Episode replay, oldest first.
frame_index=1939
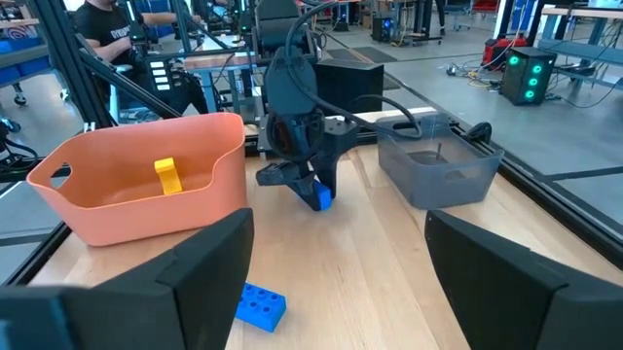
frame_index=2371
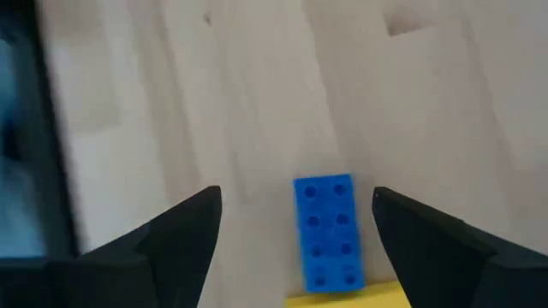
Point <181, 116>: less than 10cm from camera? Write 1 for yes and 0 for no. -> 0
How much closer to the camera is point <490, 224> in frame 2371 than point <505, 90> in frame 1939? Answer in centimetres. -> 309.3cm
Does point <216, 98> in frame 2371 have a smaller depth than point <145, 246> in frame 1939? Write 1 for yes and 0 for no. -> 1
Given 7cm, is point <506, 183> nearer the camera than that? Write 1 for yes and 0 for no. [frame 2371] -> 0
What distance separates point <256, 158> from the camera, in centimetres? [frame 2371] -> 17.9cm
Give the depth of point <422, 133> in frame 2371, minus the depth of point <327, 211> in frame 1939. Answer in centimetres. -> -31.3cm
